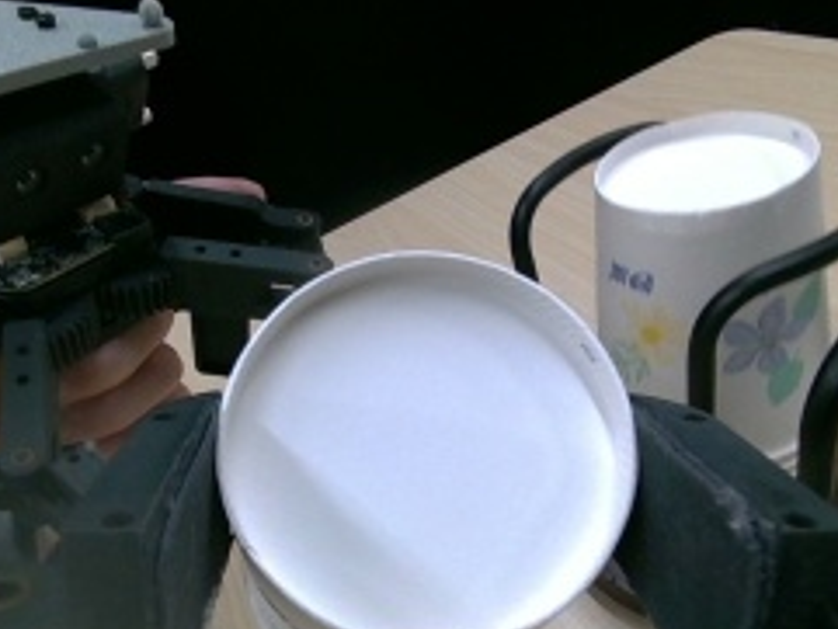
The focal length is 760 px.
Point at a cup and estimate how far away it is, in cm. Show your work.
Position in the image: (429, 439)
Edge pixels: (234, 526), (631, 421)
Span in the image = √((631 - 234)² + (526 - 421)²) = 411 px
Physical span ≈ 4.8 cm
Depth = focal length · physical span / span in the image = 760 · 4.8 / 411 = 8.9 cm
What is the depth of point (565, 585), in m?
0.083
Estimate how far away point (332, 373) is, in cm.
9.2
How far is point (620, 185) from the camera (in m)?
0.198
